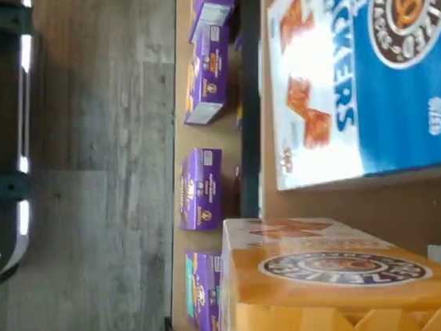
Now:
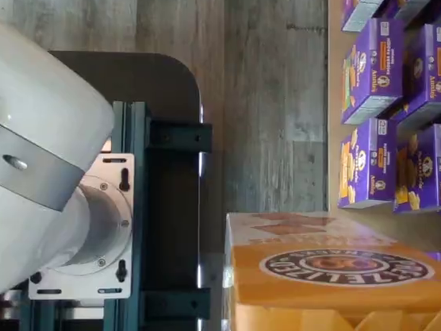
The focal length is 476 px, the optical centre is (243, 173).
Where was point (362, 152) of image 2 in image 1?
[198, 59]
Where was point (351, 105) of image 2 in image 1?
[194, 20]
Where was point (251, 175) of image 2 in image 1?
[99, 91]
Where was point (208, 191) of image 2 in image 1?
[53, 106]
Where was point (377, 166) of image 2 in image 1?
[210, 69]
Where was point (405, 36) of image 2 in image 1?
out of view
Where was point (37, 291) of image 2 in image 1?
out of view
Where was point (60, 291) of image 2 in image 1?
out of view
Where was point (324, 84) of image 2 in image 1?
[175, 6]
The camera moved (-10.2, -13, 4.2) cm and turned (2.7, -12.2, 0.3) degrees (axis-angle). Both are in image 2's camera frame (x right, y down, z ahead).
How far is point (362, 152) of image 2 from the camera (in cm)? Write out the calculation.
In image 1: (198, 59)
Lens distortion: small
Without the rotation = (198, 59) rotated by (-2.7, 12.2, -0.3) degrees = (299, 82)
Shift in y = 82 - 152 = -70 px
Pixels from centre = 82 - 173 = -91 px
Depth = (focal length · move down - pixels from centre · move ahead) / shift = (476 · (-13) - (-91) · 4.2) / (-70) = (-6188 - (-382.2)) / (-70) = -5805.8 / (-70) = 82.9 cm
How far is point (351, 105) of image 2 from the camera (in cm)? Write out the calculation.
In image 1: (194, 20)
Lens distortion: small
Without the rotation = (194, 20) rotated by (-2.7, 12.2, -0.3) degrees = (295, 44)
Shift in y = 44 - 105 = -61 px
Pixels from centre = 44 - 173 = -129 px
Depth = (focal length · move down - pixels from centre · move ahead) / shift = (476 · (-13) - (-129) · 4.2) / (-61) = (-6188 - (-541.8)) / (-61) = -5646.2 / (-61) = 92.6 cm
